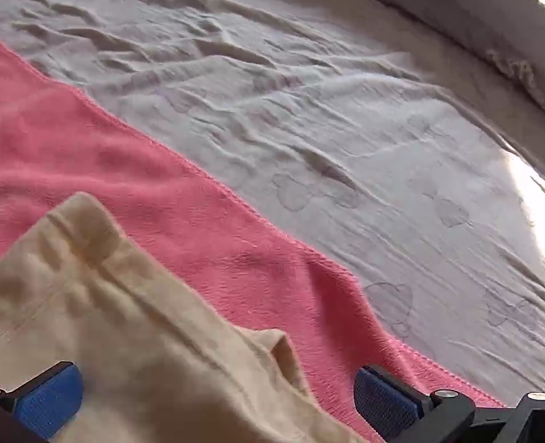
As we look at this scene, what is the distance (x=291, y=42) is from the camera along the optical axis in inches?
15.39

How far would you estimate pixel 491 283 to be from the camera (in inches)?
10.50

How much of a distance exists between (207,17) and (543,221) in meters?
0.374

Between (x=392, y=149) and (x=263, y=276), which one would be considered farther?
(x=392, y=149)

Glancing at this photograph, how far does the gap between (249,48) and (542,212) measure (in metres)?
0.318

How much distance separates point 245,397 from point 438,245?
0.600 feet

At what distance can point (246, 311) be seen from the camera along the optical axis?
0.606ft

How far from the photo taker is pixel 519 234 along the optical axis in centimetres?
31.9

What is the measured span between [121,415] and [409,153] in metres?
0.285

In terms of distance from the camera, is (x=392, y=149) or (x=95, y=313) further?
(x=392, y=149)

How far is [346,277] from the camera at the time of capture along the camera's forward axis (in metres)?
0.210

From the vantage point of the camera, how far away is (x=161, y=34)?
33.0 centimetres

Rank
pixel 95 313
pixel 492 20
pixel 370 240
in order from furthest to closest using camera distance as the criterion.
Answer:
pixel 492 20 → pixel 370 240 → pixel 95 313

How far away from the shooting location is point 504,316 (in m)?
0.252

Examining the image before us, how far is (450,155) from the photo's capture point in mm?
354

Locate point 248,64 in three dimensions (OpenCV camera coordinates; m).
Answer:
(-0.017, -0.130, 0.336)

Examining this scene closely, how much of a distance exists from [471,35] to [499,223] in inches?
16.99

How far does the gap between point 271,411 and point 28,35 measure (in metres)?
0.327

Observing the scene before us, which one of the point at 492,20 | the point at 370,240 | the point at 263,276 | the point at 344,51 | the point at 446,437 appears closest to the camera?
the point at 446,437

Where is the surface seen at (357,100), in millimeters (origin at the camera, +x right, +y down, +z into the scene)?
(75, -105, 354)

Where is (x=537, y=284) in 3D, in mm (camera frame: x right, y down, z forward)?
(212, 43, 288)

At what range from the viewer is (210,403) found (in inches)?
5.31

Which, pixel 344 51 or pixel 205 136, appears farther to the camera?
pixel 344 51
